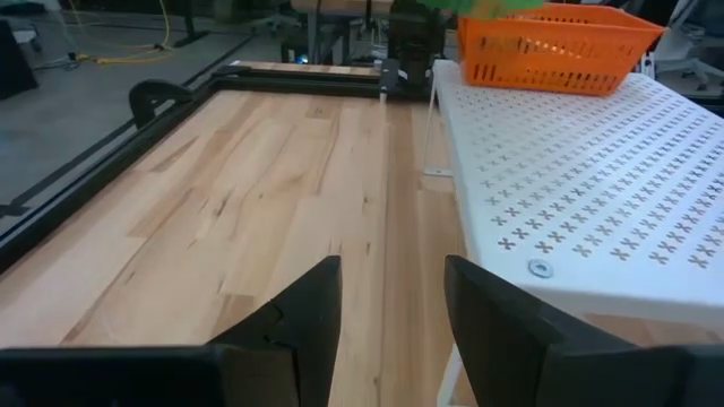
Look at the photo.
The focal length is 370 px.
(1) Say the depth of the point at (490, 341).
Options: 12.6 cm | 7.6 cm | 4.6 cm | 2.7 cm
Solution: 7.6 cm
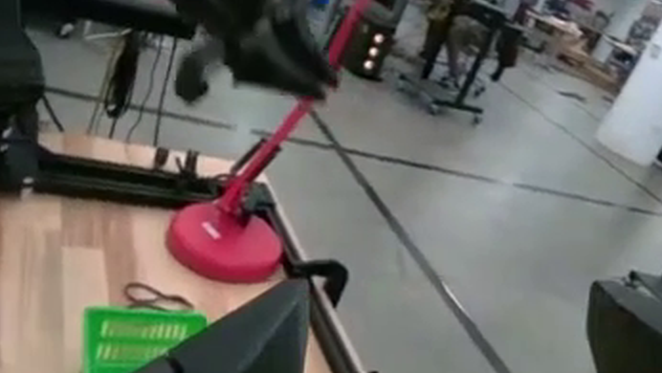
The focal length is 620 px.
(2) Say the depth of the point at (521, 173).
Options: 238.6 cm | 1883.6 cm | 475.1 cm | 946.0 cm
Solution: 475.1 cm
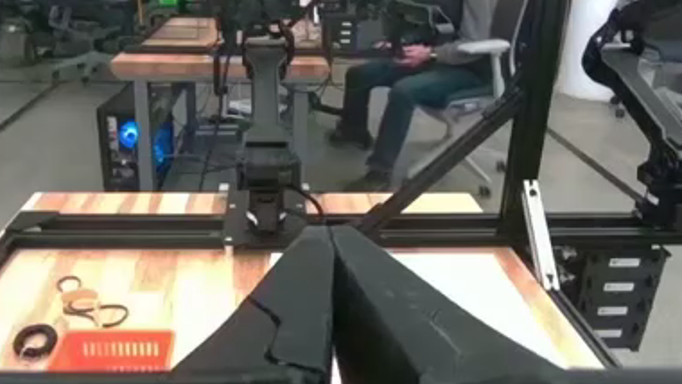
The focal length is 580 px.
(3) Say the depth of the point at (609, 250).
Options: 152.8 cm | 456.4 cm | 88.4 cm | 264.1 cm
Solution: 88.4 cm
